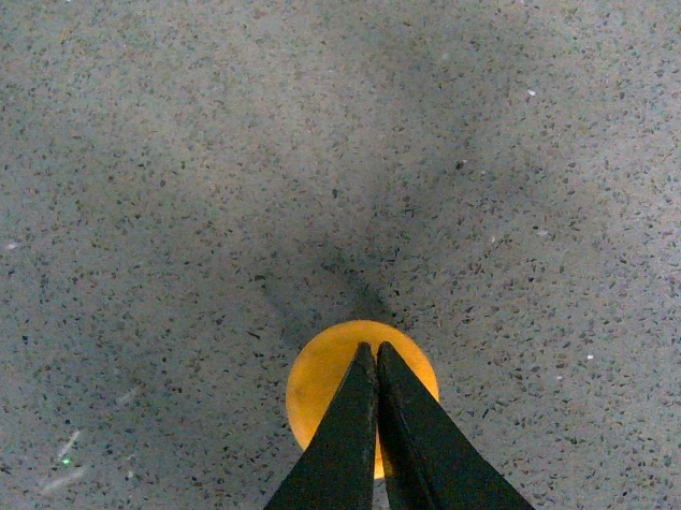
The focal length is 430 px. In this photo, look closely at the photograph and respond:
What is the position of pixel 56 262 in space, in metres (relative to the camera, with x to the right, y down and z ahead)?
(-0.119, 0.003, 0.177)

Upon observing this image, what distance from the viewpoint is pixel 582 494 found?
15.1cm

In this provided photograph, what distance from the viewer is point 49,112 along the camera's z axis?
19.2cm

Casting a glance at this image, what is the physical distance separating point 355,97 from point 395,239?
0.066 m

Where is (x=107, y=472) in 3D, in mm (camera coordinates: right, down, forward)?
(-89, 83, 161)

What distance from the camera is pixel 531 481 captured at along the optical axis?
152 millimetres

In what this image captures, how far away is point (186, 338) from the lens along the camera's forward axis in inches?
6.64

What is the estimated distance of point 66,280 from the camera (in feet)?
0.576

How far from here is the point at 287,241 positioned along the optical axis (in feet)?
0.571

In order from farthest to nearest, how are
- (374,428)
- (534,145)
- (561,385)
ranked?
(534,145)
(561,385)
(374,428)

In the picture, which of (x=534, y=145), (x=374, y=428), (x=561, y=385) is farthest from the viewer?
(x=534, y=145)

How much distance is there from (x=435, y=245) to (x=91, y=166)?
15.1 centimetres

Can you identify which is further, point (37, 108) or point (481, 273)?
point (37, 108)

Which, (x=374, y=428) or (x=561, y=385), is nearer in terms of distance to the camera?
(x=374, y=428)

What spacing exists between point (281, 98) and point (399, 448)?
156 mm

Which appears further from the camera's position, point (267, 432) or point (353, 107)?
point (353, 107)

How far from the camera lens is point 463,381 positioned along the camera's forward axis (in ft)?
0.525

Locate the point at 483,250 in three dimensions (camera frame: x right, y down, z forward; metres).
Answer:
(0.057, -0.002, 0.170)

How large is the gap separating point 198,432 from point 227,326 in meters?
0.041

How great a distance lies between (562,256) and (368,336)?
4.12 inches

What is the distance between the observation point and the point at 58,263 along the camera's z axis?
0.582 ft

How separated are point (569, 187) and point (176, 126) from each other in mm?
169

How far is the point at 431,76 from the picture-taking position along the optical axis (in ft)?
0.612
